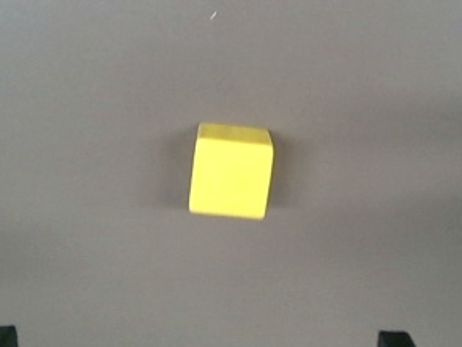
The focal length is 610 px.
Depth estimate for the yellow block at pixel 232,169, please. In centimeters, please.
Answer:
Approximately 39.1 cm
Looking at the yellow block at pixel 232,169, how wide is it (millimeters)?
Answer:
Approximately 53 mm
